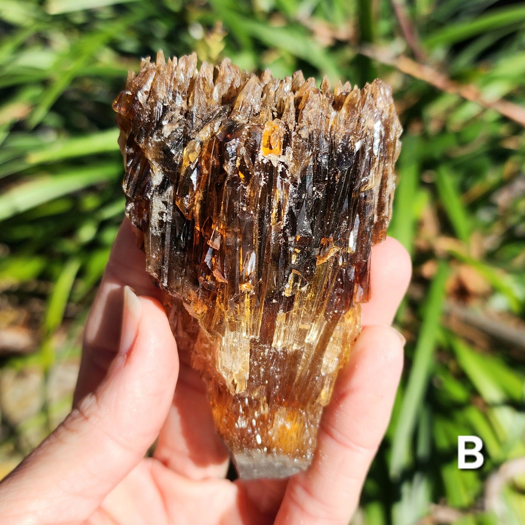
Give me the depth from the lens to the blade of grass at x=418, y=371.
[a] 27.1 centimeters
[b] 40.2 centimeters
[b] 40.2 centimeters

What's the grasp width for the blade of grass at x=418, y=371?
1.0 centimeters

